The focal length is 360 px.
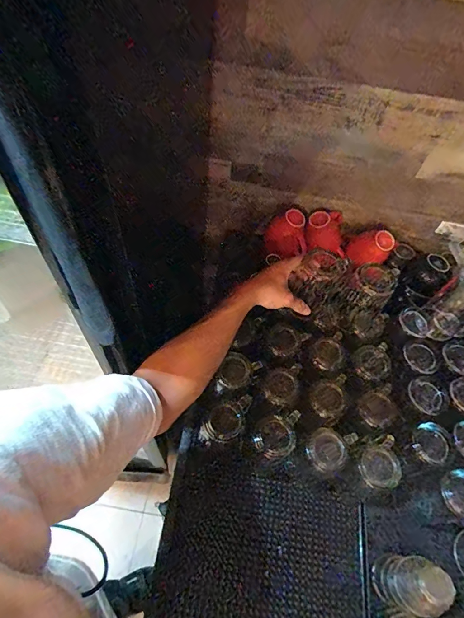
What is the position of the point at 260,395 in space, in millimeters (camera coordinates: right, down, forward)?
(45, 137, 567)

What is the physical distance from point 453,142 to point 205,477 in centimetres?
73.9

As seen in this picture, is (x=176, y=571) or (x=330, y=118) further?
(x=330, y=118)

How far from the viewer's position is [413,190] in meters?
0.768

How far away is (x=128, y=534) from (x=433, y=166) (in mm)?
1430

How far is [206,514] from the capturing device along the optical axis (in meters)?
0.558

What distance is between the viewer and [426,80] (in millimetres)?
612

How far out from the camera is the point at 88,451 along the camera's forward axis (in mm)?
281

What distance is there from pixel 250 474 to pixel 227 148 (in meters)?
0.619

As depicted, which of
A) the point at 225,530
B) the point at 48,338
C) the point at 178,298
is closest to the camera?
the point at 225,530

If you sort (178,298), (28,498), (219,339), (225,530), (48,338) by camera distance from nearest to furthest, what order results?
(28,498), (219,339), (225,530), (48,338), (178,298)

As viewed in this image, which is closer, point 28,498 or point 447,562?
point 28,498

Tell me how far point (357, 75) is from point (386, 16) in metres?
0.087

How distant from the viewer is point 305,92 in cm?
64.0

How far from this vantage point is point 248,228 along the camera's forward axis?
891mm

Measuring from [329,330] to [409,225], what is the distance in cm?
38.5

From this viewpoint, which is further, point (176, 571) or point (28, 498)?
point (176, 571)

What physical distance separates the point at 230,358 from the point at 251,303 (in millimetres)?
102

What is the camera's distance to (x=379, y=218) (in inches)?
32.80

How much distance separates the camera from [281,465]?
1.958 feet

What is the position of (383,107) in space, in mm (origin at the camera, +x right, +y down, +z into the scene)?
(265, -353, 630)

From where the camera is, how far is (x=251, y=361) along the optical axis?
1.917ft

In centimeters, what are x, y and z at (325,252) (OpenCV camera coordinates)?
(15.9, -9.6, 61.3)
